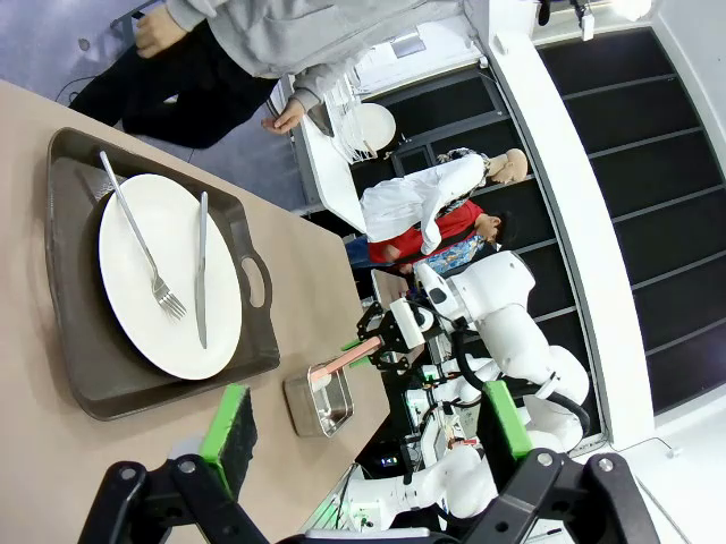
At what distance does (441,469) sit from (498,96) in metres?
4.911

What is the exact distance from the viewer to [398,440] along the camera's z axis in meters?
2.070

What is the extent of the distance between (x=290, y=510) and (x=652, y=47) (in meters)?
6.086

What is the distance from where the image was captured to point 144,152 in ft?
1.568

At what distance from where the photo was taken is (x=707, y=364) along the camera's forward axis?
3472mm

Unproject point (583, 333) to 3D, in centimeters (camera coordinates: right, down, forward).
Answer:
(252.7, 63.4, 422.1)

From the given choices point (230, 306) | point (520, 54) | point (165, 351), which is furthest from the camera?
point (520, 54)

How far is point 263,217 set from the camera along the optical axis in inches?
31.14

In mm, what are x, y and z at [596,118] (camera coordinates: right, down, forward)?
(2753, -1882, 4062)

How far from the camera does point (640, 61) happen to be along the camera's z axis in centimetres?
386.5

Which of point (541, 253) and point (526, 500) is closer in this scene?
point (526, 500)

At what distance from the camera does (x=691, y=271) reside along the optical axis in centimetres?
361.6

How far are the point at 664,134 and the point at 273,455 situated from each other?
17.397 feet

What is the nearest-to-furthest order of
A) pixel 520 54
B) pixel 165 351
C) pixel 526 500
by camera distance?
pixel 526 500, pixel 165 351, pixel 520 54

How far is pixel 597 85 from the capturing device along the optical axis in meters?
4.062

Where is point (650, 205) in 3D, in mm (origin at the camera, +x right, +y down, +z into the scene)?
(3258, -820, 3817)

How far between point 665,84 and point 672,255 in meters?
2.200

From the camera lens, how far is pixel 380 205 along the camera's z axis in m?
2.031

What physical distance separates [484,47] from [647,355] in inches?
163.78

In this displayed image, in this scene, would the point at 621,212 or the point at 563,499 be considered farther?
the point at 621,212

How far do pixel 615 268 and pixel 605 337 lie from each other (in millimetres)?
759

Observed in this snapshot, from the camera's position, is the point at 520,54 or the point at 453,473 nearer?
the point at 453,473

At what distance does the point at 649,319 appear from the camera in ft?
12.330
